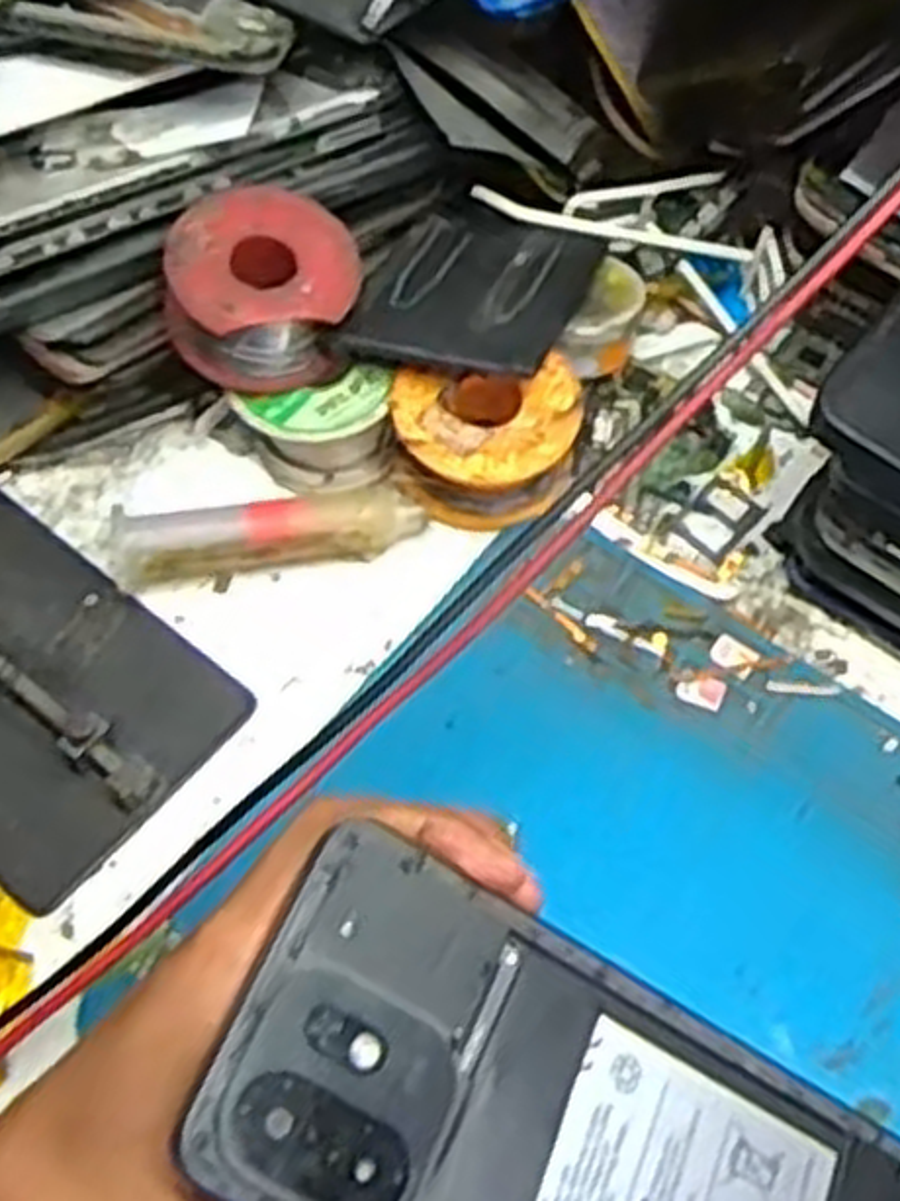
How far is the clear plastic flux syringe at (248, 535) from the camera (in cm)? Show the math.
Endpoints: (110, 553), (427, 518)
Real size: about 9.1 cm
Size in the image = sqrt((427 - 110)^2 + (553 - 518)^2) = 319 px
Focal length: about 1420 px
Depth = focal length * real size / size in the image = 1420 * 9.1 / 319 = 40.5 cm
